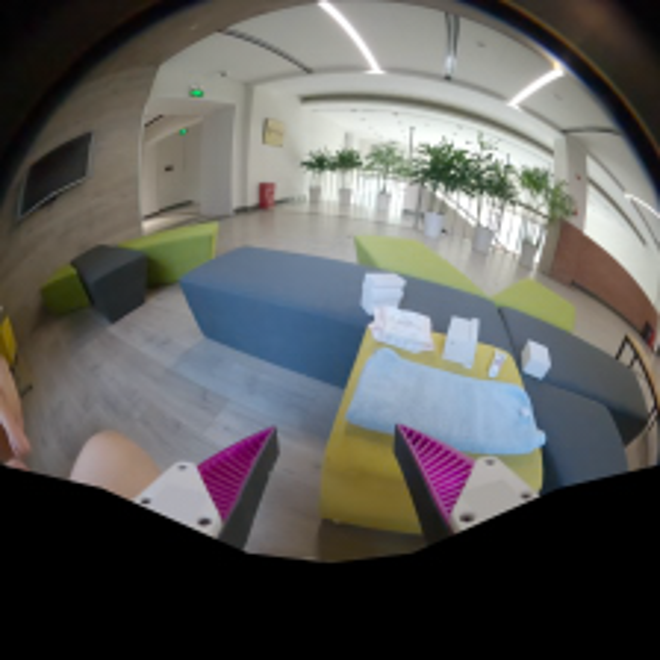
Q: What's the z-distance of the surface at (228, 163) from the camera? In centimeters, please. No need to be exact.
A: 383 centimeters
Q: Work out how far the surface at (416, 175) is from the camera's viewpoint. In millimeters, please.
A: 3520 millimeters
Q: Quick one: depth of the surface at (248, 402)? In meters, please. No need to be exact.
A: 0.91 meters
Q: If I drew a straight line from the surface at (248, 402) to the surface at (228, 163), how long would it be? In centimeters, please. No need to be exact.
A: 477 centimeters
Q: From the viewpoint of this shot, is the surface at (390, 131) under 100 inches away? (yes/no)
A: no
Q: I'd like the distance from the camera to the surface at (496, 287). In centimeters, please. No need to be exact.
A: 227 centimeters
